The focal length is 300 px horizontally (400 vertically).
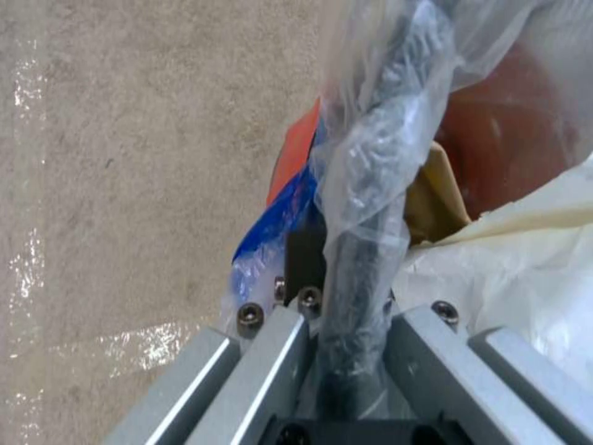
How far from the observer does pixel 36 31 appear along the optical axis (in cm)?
46.8

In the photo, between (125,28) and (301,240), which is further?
(125,28)

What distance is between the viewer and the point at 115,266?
1.406 feet

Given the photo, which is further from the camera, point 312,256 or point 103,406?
point 103,406

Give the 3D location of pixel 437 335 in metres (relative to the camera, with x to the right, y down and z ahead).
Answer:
(0.038, 0.023, 0.081)

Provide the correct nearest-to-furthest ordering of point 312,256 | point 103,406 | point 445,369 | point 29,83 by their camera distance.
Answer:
point 445,369, point 312,256, point 103,406, point 29,83

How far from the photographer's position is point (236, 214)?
0.46 metres

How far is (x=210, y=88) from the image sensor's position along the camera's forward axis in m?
0.49

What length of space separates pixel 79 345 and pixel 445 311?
0.47 metres

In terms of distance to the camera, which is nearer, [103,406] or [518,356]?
[518,356]

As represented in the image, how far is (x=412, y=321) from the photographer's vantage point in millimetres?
86

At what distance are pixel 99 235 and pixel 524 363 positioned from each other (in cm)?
49.4

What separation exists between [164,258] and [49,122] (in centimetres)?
23.5

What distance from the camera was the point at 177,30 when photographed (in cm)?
50.0

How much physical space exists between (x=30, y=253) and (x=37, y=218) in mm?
38

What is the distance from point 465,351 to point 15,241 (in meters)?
0.55

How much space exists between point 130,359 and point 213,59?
367mm

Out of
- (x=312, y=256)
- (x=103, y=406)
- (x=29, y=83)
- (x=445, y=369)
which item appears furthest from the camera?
(x=29, y=83)

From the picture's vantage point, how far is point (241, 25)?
51.8 cm

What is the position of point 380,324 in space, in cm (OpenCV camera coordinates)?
(2.5, 2.2, 8.7)

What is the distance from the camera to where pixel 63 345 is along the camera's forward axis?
40.4 centimetres

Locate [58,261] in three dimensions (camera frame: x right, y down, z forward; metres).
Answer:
(-0.333, 0.042, 0.420)

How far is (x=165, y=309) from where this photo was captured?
428 millimetres
